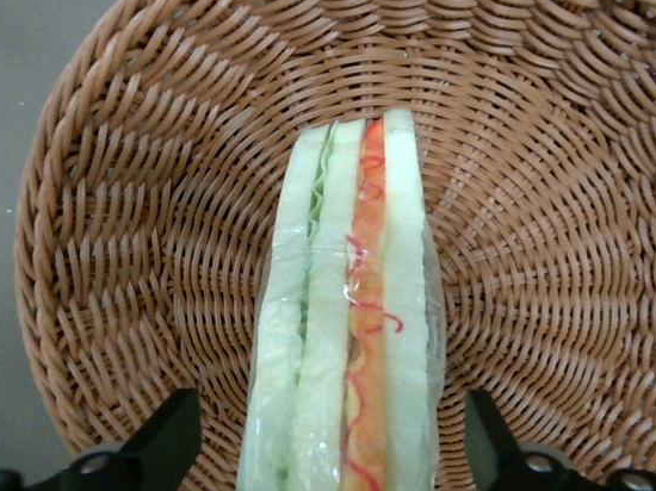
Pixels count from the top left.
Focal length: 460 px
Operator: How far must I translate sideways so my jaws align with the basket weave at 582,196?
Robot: Right by 0.102 meters
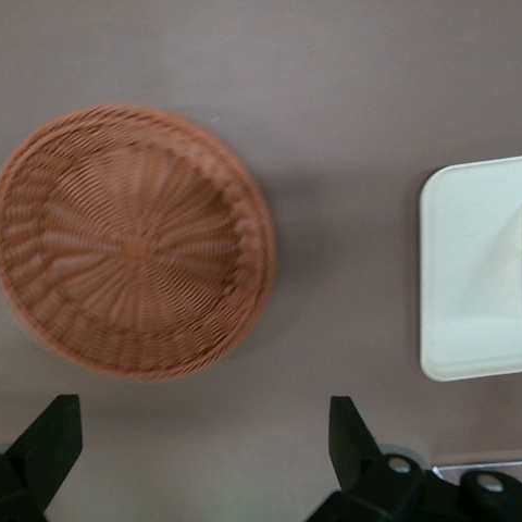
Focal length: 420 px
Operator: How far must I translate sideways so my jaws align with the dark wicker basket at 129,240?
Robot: Left by 0.107 meters
